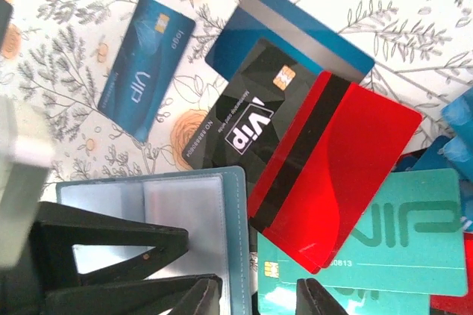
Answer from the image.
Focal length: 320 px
**how far should the hand go to the side and up or down to be in front of the red VIP card @ x=345, y=141
Reply in plain English.**
Depth aside, aligning with the red VIP card @ x=345, y=141 needs a move of 0.040 m to the right and 0.023 m up.

**I need to point straight at the black VIP card @ x=243, y=127. How much left/right, how much up/down? Reply in plain English.**
Getting the TCP in line with the black VIP card @ x=243, y=127 takes 0.011 m to the left and 0.022 m up.

**What is the forward (approach-axis) distance from the jaw tips to the black VIP card @ x=243, y=127? Reply in plain English.**
Along the tool axis, the black VIP card @ x=243, y=127 sits beyond the tool tip by 0.106 m.

**Compute the distance along the gripper's forward axis from the finger tips to the card holder @ x=145, y=198. Reply in plain English.**
Looking down the gripper's axis, the fingertips are behind the card holder @ x=145, y=198 by 0.114 m.

